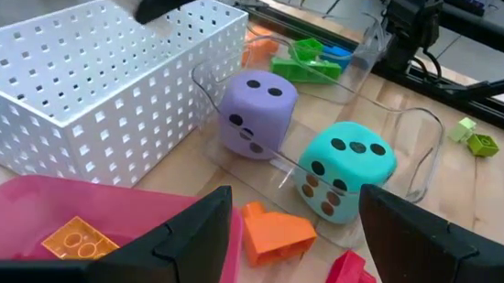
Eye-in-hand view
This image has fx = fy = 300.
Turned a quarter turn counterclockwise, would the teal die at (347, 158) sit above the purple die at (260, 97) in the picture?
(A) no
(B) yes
B

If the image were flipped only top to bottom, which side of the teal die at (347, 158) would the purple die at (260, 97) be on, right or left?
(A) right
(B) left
B

